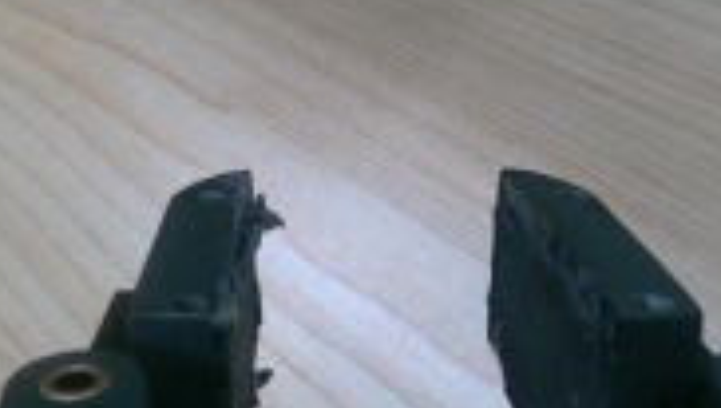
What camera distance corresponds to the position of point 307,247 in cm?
17.6

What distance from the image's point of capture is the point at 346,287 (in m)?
0.17

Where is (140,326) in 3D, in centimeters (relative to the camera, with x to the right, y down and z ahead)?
(-1.9, 1.1, 7.4)

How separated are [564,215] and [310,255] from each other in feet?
0.30

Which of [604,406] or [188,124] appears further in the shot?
[188,124]

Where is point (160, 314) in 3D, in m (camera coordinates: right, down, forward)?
(-0.018, 0.010, 0.074)

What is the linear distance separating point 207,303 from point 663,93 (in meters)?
0.13

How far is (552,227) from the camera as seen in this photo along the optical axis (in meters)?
0.09

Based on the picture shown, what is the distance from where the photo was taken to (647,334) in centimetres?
7.3

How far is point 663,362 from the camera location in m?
0.07

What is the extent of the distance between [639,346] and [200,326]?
0.04 metres

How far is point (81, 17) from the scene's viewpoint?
8.74 inches

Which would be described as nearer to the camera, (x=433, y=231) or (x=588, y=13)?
(x=433, y=231)

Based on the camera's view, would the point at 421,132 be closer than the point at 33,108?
Yes

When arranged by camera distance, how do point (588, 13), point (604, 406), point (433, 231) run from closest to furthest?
point (604, 406) → point (433, 231) → point (588, 13)

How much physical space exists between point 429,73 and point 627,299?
12.4 cm

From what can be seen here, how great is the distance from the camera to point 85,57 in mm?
214

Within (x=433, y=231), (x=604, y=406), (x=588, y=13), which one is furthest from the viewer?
(x=588, y=13)

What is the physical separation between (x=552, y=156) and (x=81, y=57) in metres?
0.12

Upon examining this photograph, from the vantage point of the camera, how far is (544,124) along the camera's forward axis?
0.18 metres

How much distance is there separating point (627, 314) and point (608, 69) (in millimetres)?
123

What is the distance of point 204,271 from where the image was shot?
0.265 feet

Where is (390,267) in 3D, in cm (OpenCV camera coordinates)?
(0.6, 1.2, 17.0)
